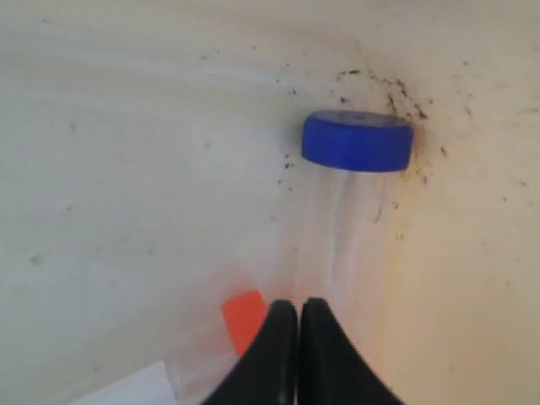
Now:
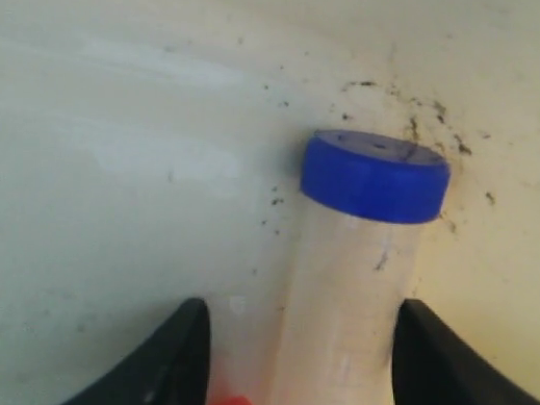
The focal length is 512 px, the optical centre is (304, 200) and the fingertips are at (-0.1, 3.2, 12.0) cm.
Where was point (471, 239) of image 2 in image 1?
[436, 187]
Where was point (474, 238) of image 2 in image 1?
[438, 186]
